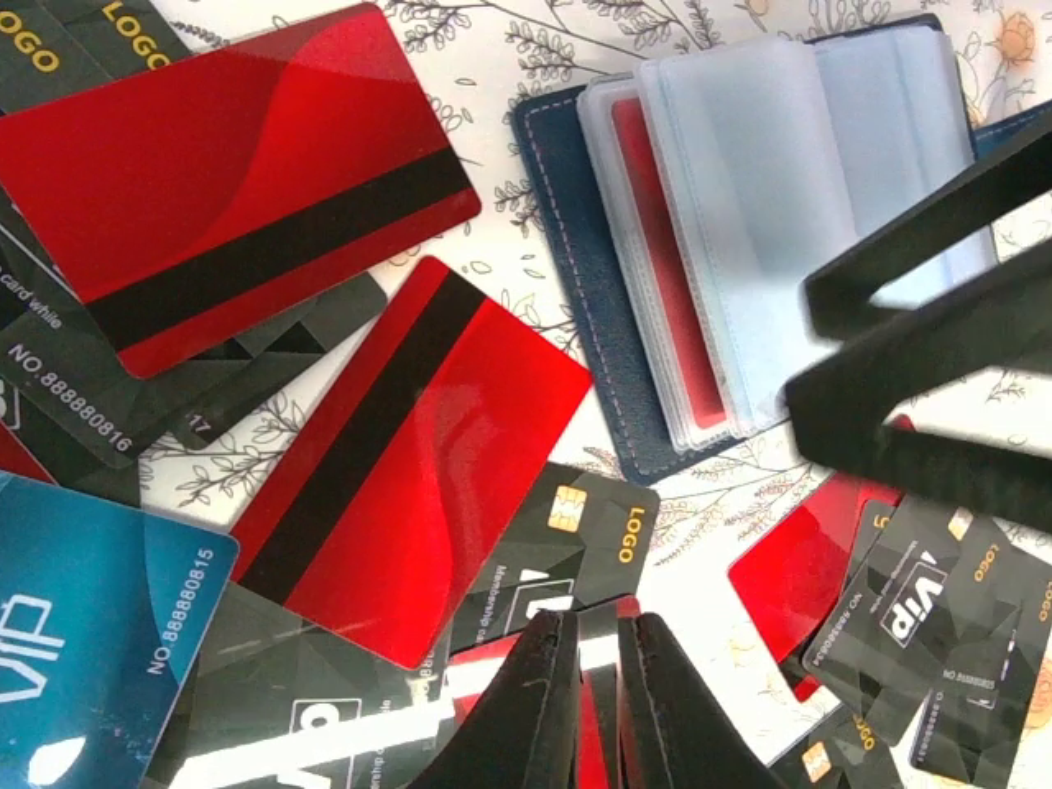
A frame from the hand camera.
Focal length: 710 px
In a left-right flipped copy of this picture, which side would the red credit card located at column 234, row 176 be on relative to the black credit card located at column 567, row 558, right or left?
right
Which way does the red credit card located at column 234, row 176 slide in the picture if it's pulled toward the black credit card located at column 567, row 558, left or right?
right
